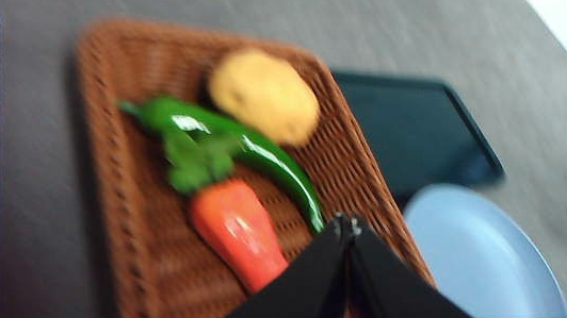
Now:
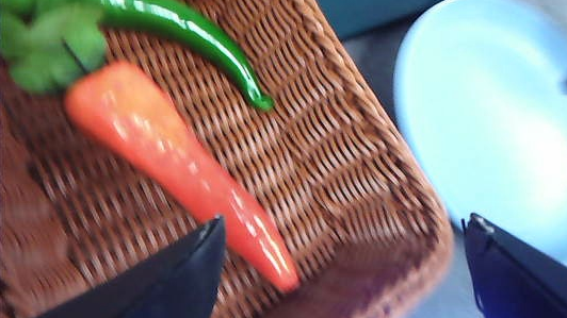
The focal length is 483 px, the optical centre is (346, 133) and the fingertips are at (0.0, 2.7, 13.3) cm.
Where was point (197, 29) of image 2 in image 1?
[289, 171]
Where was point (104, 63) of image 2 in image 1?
[229, 179]
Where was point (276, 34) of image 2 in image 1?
[344, 185]
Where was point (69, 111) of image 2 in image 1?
[197, 207]
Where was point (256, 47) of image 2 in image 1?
[326, 193]
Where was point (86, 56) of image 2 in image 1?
[218, 172]
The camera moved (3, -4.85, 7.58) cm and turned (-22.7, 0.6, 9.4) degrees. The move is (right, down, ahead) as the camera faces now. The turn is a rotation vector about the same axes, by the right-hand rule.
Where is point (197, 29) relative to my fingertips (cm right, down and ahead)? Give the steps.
Same point in image 1: (289, 171)
Lens distortion: small
Corrected for the turn = (289, 171) rotated by (22.7, -0.6, -9.4) degrees = (272, -15)
Parallax in x = 272 − 197 = 75 px
Pixels from centre = 272 − 346 = -74 px
Depth = (focal length × move right − pixels from centre × move ahead) ÷ parallax = (483 × 3 − (-74) × 7.58) ÷ 75 = (1449 − (-560.92)) ÷ 75 = 2009.92 ÷ 75 = 26.8 cm
Right of the camera = (x − centre x) × depth ÷ focal length = (197 − 346) × 26.8 ÷ 483 = -8.3 cm
Down from the camera = (y − centre y) × depth ÷ focal length = (29 − 133) × 26.8 ÷ 483 = -5.8 cm
From the fingertips = (right, down, depth) − fingertips = (-8.3, -5.8, 26.8) − (0.0, 2.7, 13.3) = (-8.3, -8.5, 13.5) cm
Would the fingertips close on that exact spot? no
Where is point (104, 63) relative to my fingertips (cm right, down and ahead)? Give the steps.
Same point in image 1: (229, 179)
Lens distortion: small
Corrected for the turn = (229, 179) rotated by (22.7, -0.6, -9.4) degrees = (213, 4)
Parallax in x = 213 − 104 = 109 px
Pixels from centre = 213 − 346 = -133 px
Depth = (focal length × move right − pixels from centre × move ahead) ÷ parallax = (483 × 3 − (-133) × 7.58) ÷ 109 = (1449 − (-1008.14)) ÷ 109 = 2457.14 ÷ 109 = 22.5 cm
Right of the camera = (x − centre x) × depth ÷ focal length = (104 − 346) × 22.5 ÷ 483 = -11.3 cm
Down from the camera = (y − centre y) × depth ÷ focal length = (63 − 133) × 22.5 ÷ 483 = -3.3 cm
From the fingertips = (right, down, depth) − fingertips = (-11.3, -3.3, 22.5) − (0.0, 2.7, 13.3) = (-11.3, -6.0, 9.2) cm
Would the fingertips close on that exact spot? no
